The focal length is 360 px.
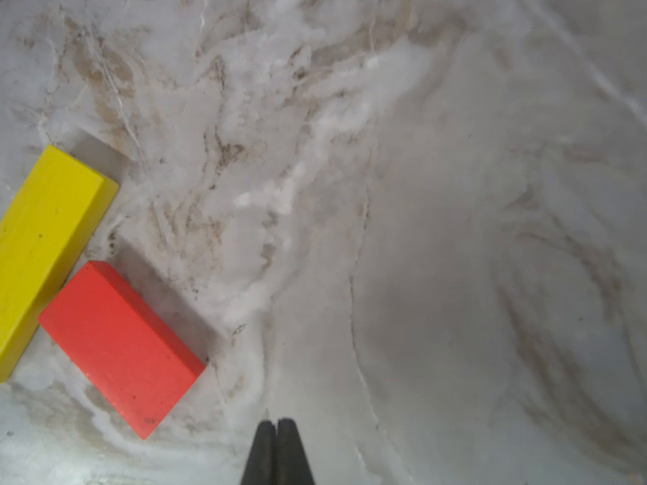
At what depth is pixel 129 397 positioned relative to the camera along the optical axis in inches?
4.93

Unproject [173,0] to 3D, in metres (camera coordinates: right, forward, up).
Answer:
(-0.071, 0.157, 0.106)

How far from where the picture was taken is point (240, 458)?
0.141 meters

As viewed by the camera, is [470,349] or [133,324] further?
[470,349]

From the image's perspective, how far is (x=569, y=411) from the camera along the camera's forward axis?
6.15 inches

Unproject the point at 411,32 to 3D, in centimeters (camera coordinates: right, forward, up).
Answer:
(3.8, 16.7, 8.9)

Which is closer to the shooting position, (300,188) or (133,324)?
(133,324)

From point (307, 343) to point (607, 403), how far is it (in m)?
0.120

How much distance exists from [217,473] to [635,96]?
23.1cm

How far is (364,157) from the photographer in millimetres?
159

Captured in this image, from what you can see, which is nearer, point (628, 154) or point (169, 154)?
point (169, 154)

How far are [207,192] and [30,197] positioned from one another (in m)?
0.070

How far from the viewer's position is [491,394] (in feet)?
0.504

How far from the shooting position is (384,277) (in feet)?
0.506

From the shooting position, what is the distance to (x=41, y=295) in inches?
5.05

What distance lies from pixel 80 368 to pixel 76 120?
101 millimetres

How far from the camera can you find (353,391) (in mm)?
148

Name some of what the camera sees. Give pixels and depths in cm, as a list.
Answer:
- red block (122, 346): 12.7 cm
- yellow block (22, 267): 12.6 cm
